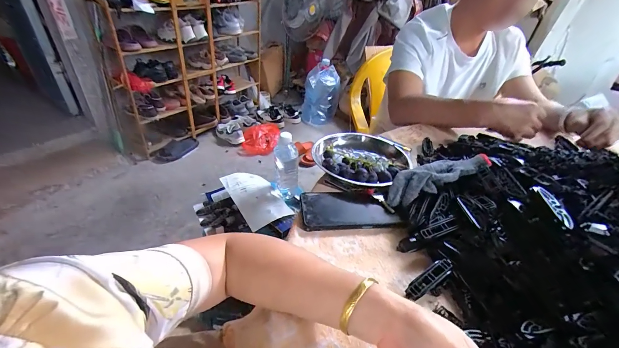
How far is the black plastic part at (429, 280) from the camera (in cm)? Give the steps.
Opposite edges: (407, 298), (451, 261)
Actual span across the line of sight ≈ 7.1 cm
Span in the image = sqrt((451 - 407)^2 + (298 - 261)^2) = 57 px
Focal length ≈ 290 px
Depth = focal length * actual span / span in the image = 290 * 7.1 / 57 = 36.1 cm
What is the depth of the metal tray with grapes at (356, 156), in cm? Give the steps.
Opposite edges: (311, 151), (412, 167)
Actual span across the line of sight ≈ 19.4 cm
Span in the image = sqrt((412 - 311)^2 + (167 - 151)^2) = 102 px
Depth = focal length * actual span / span in the image = 290 * 19.4 / 102 = 55.2 cm
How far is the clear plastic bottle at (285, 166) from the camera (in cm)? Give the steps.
Opposite edges: (283, 131), (289, 199)
Actual span across the line of sight ≈ 19.2 cm
Span in the image = sqrt((289 - 283)^2 + (199 - 131)^2) = 68 px
Depth = focal length * actual span / span in the image = 290 * 19.2 / 68 = 81.9 cm
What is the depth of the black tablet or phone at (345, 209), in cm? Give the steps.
Opposite edges: (301, 215), (399, 215)
Actual span across the line of sight ≈ 15.5 cm
Span in the image = 399 - 301 = 98 px
Depth = focal length * actual span / span in the image = 290 * 15.5 / 98 = 45.9 cm
